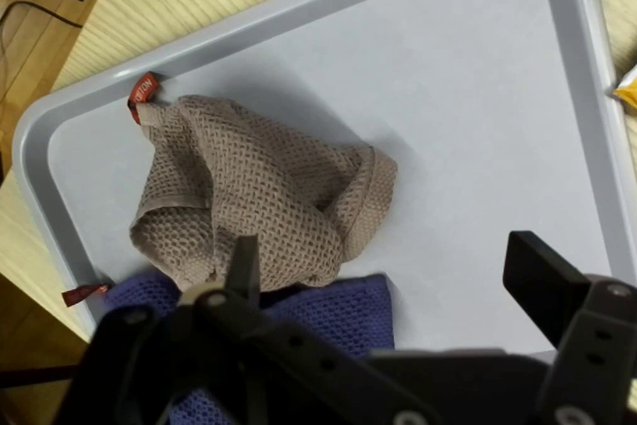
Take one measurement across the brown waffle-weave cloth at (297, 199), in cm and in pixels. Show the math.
Real size ≈ 15.6 cm
Endpoints: (144, 190), (389, 205)
Size in pixels = √((389 − 144)² + (205 − 190)²) = 245 px
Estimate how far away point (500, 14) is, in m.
0.275
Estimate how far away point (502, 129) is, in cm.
29.1
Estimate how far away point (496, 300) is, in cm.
32.1
